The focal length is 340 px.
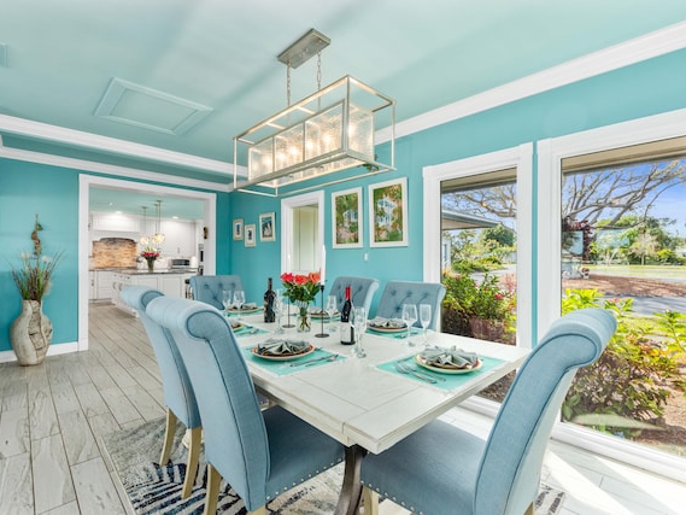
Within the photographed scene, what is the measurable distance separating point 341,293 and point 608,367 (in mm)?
2035

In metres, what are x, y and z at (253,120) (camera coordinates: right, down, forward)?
(-0.82, -1.28, 3.22)

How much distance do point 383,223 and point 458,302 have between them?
105 centimetres

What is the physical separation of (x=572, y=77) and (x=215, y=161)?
13.3 ft

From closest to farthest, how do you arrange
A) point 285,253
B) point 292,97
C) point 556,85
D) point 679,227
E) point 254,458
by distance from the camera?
point 254,458, point 679,227, point 556,85, point 292,97, point 285,253

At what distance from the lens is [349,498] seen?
1.28 metres

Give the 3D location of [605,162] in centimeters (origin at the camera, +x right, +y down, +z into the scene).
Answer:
(171, -62, 214)

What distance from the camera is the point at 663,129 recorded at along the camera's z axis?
1.85 m

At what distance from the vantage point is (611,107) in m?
2.03

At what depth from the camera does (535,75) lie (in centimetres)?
228

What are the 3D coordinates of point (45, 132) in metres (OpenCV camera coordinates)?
(-2.94, -1.24, 3.54)

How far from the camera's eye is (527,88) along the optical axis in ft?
7.76

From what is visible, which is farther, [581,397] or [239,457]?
[581,397]

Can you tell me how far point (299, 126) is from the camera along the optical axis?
2048 mm

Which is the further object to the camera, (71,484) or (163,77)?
(163,77)

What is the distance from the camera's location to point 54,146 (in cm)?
399

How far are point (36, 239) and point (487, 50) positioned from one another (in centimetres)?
511

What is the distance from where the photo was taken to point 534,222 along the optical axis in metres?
2.36

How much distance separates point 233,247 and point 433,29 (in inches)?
187

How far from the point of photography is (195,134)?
363 centimetres

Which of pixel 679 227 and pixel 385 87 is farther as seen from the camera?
pixel 385 87

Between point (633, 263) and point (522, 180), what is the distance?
0.87 meters

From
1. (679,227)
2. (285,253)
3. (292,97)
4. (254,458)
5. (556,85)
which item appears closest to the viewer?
(254,458)
